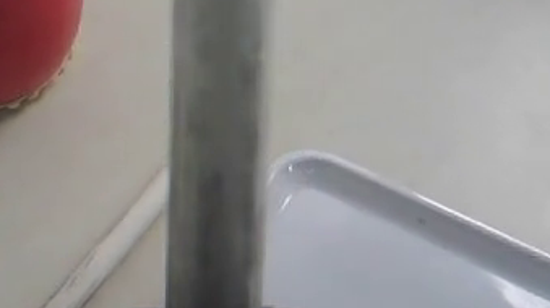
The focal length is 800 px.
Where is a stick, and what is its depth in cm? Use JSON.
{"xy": [218, 47], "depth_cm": 9.6}
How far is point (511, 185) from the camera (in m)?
0.459
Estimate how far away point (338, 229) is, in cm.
43.2
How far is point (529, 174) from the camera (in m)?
0.465
